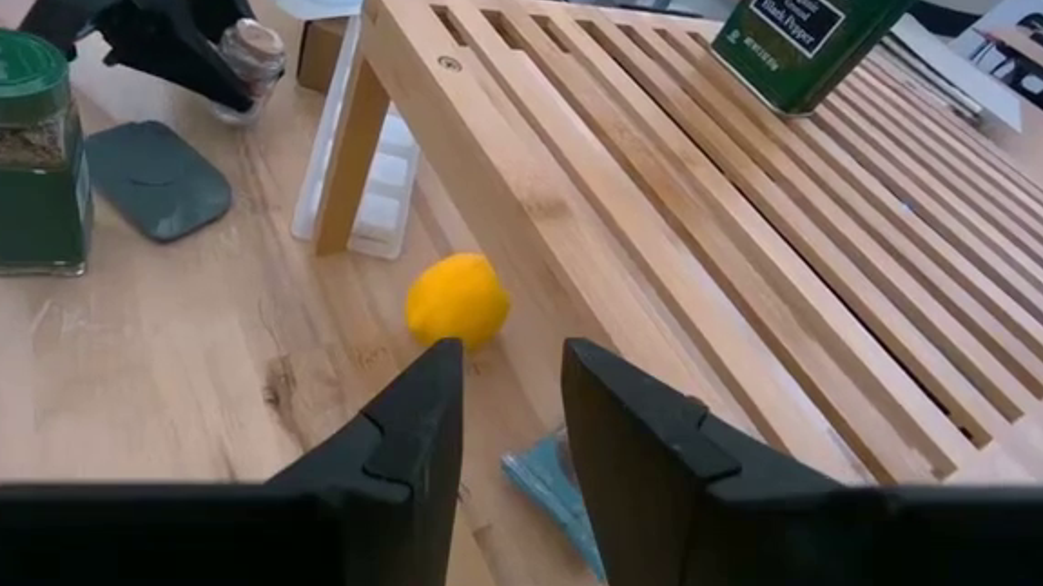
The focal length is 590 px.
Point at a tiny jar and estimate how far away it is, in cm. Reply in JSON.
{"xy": [8, 131], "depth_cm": 22.0}
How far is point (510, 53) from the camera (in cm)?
23.4
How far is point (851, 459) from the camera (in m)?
0.15
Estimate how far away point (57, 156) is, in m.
0.23
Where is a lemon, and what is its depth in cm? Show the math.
Position in the image: (456, 300)
Opposite edges: (432, 265), (478, 345)
Span in pixels = √((478 - 432)² + (345 - 265)²) = 92 px
Actual span ≈ 5.0 cm
Depth = focal length × actual span / span in pixels = 590 × 5.0 / 92 = 32.1 cm
